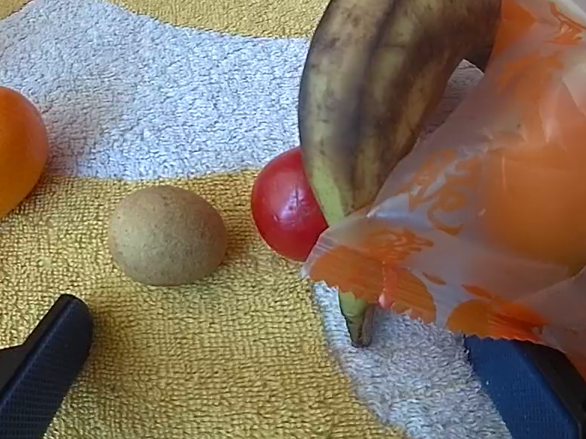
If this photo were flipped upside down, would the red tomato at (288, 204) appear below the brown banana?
no
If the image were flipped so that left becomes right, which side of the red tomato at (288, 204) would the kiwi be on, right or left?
right
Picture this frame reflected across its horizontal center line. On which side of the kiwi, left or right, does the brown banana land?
right
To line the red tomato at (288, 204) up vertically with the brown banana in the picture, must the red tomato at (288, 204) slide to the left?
no
